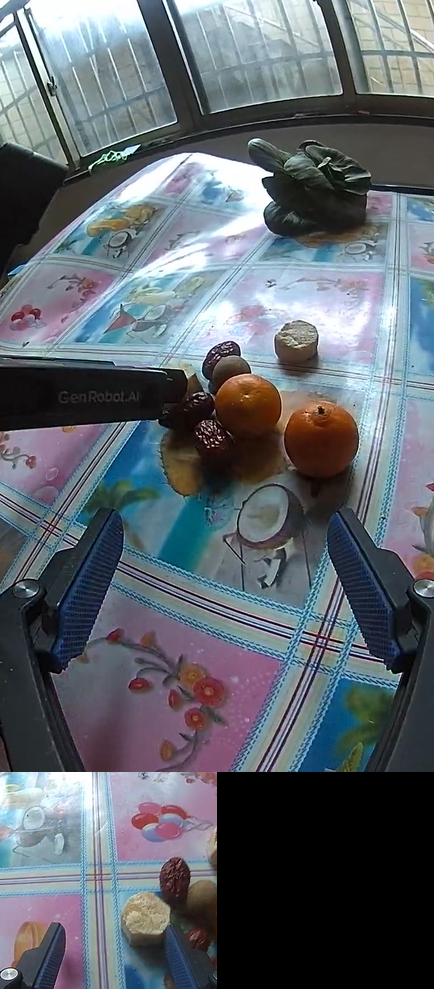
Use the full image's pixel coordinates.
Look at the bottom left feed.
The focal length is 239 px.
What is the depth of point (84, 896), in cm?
14.7
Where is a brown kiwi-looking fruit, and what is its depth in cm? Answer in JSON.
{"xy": [203, 898], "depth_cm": 12.9}
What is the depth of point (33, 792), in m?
0.194
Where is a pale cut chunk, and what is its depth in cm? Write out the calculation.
Position in the image: (146, 918)
Endpoints: (145, 892), (145, 946)
Span in pixels = 946 - 892 = 54 px
True span ~ 3.0 cm
Depth = focal length * true span / span in pixels = 239 * 3.0 / 54 = 13.3 cm
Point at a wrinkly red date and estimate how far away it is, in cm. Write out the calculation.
Position in the image: (175, 880)
Endpoints: (159, 879), (189, 885)
Span in pixels = sqrt((189 - 159)**2 + (885 - 879)**2) = 31 px
True span ~ 1.9 cm
Depth = focal length * true span / span in pixels = 239 * 1.9 / 31 = 14.6 cm
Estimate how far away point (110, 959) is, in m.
0.129
